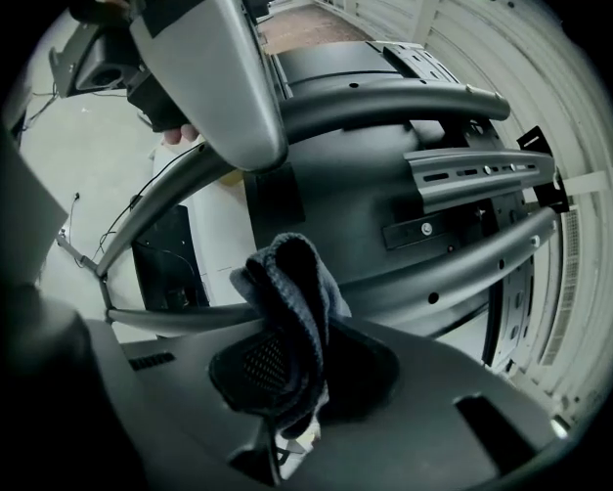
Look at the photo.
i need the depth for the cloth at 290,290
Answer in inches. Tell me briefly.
About 3 in from the camera.
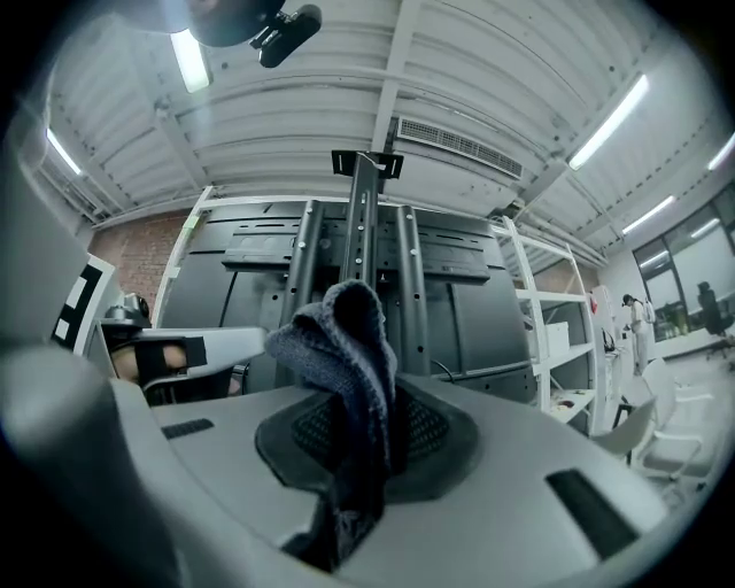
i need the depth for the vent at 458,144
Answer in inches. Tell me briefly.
About 41 in from the camera.
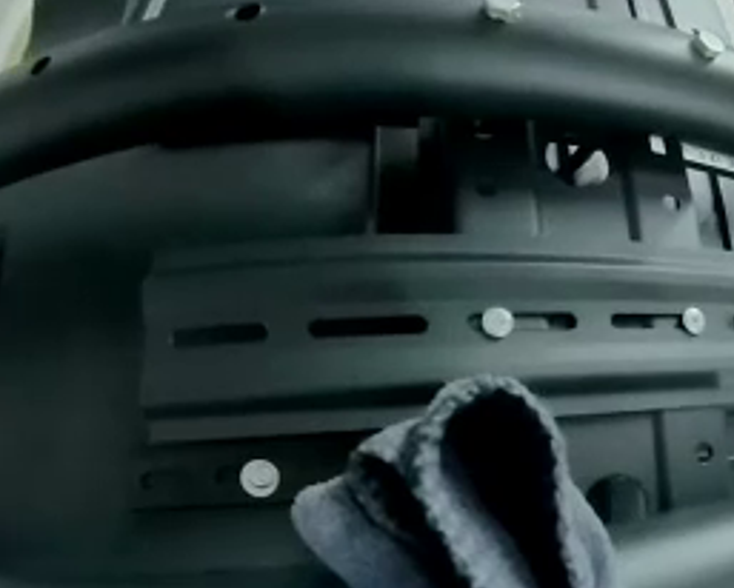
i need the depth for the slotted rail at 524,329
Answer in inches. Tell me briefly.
About 6 in from the camera.
